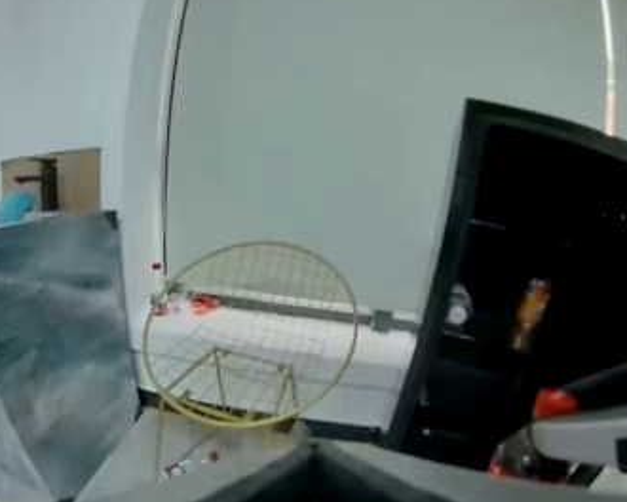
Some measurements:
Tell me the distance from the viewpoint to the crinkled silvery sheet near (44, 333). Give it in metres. It's 0.529 m away.
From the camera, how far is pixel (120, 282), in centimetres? Its depth is about 85.1 cm.
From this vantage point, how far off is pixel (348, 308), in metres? Depth: 1.122 m.
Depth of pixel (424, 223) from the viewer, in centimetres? I'd say 100.0 cm.
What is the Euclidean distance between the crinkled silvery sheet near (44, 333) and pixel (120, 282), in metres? About 0.335 m, straight-line.
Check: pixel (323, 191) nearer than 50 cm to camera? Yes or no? no
